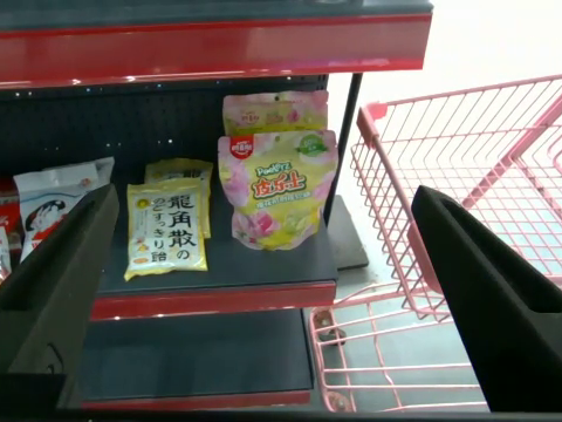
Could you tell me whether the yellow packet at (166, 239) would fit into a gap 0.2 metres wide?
Yes

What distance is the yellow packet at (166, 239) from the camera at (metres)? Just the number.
0.628

